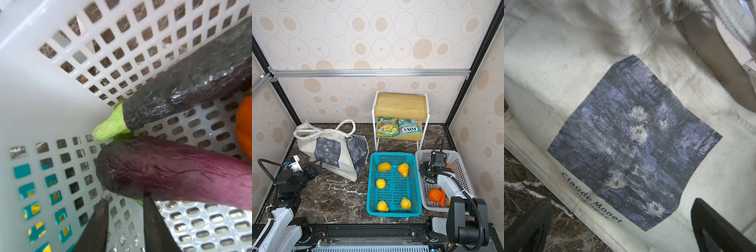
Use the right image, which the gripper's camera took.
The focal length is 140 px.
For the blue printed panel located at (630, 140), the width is 15 cm.
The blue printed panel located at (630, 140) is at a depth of 16 cm.
